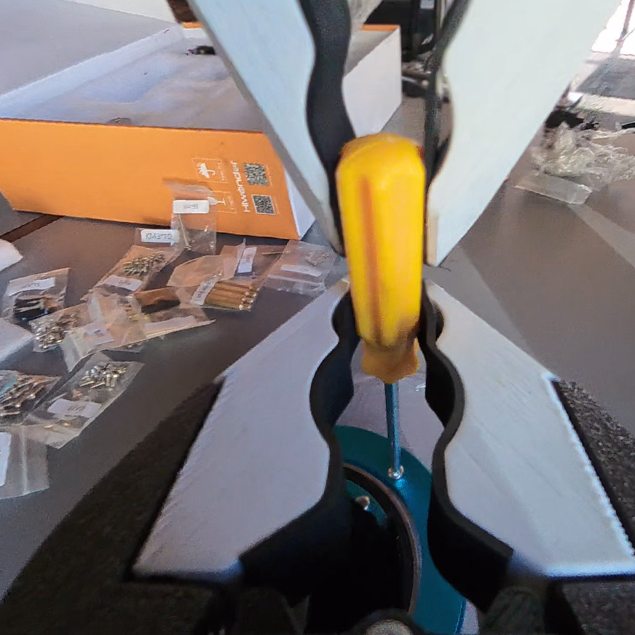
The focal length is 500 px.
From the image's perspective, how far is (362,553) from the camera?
0.18 meters

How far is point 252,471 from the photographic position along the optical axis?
7.8cm

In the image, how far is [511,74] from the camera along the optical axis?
73mm

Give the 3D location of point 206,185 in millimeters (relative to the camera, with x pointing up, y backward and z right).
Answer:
(100, -401, -79)

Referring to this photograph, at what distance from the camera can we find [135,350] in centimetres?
33.5

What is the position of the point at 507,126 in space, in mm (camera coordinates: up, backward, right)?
(32, -80, 32)

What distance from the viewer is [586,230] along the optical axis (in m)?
0.37

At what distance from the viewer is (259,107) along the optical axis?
0.308 feet

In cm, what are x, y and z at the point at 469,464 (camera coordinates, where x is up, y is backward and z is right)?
(-2.3, -7.4, 2.4)

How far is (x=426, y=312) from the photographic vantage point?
118mm

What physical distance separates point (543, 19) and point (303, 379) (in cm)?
7.0

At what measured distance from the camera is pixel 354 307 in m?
0.12

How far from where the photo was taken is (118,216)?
0.46 meters
